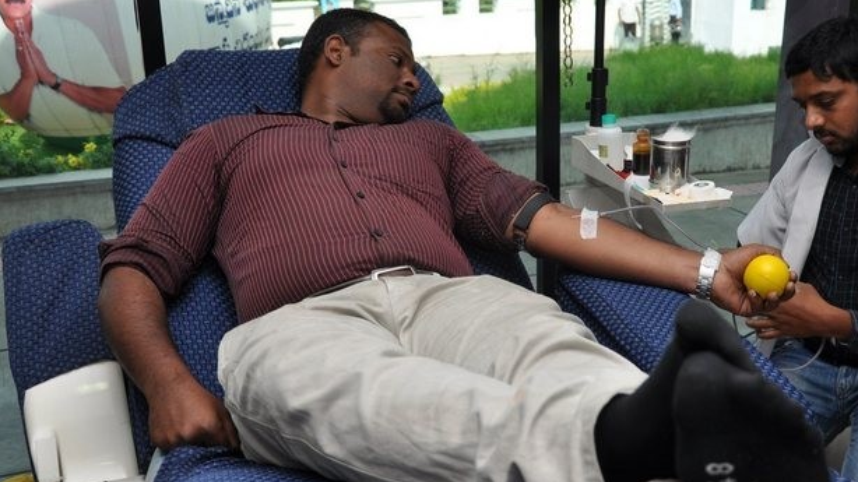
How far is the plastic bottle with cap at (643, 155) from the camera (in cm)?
208.4
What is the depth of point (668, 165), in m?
1.989
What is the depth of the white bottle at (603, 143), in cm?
217.6
